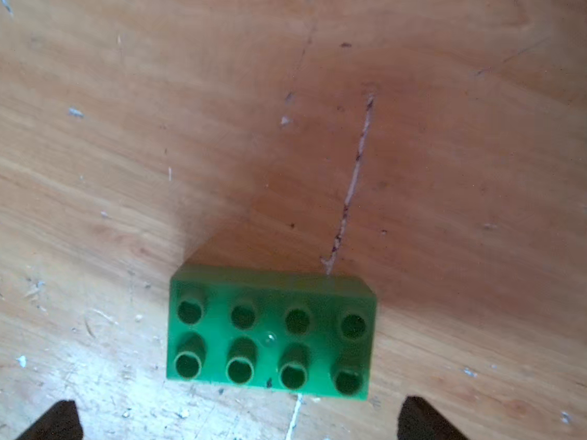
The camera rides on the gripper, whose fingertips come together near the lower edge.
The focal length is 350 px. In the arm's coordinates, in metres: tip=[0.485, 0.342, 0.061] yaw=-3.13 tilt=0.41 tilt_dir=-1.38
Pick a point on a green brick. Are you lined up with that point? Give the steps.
Green brick: pixel (277, 332)
Spot straight below the gripper: (248, 393)
Offset right in the picture ≈ 0.008 m
Offset up in the picture ≈ 0.018 m
Picture right, in the arm's axes = (cos(yaw), sin(yaw)) = (cos(-3.13), sin(-3.13)) = (-1.000, -0.012)
Picture up, in the arm's axes = (-sin(yaw), cos(yaw)) = (0.012, -1.000)
Move = offset right × picture right + offset up × picture up = 0.008 × (-1.000, -0.012) + 0.018 × (0.012, -1.000) = (-0.008, -0.018) m
New position = tip + move = (0.485, 0.342) + (-0.008, -0.018) = (0.477, 0.324) m
Distance to move = √((-0.008)² + (-0.018)²) = 0.01970 m
Lined up (within 0.02 m)? 0.01970 < 0.02, so yes
